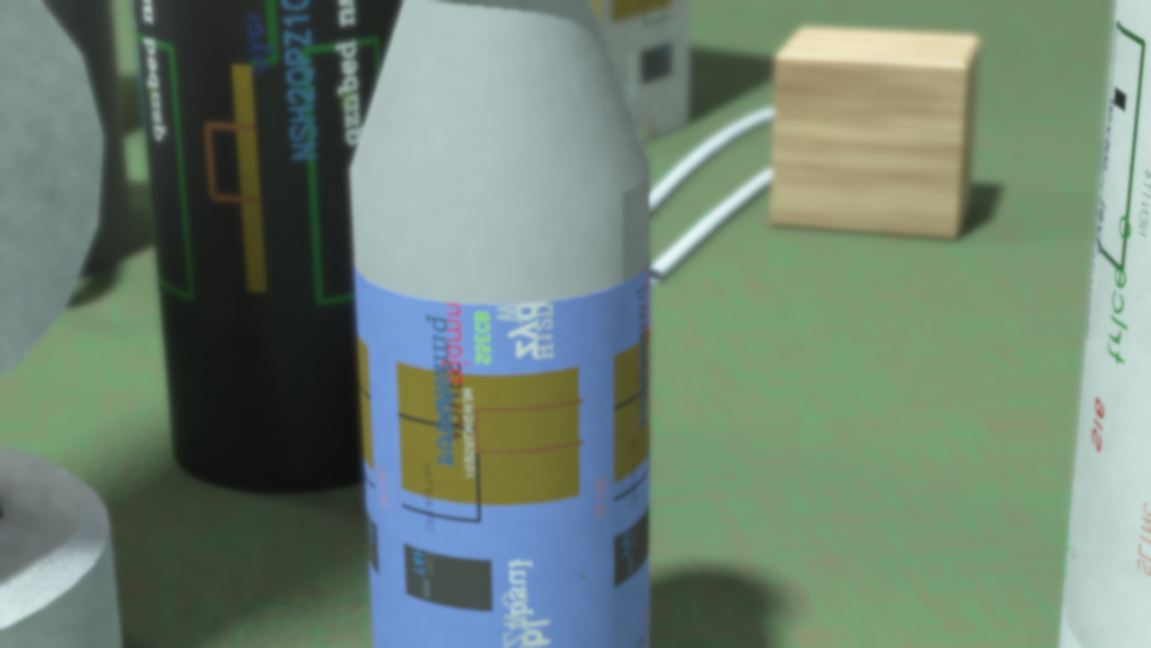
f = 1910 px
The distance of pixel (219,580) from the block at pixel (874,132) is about 28.2 cm.
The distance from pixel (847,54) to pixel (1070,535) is 32.0 cm.
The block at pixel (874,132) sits 58.8 cm from the camera.
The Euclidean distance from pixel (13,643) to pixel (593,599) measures 9.4 cm.
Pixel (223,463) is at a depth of 42.6 cm.
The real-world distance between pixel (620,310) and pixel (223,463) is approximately 16.3 cm.
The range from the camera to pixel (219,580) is 38.7 cm.
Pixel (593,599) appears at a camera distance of 30.3 cm.
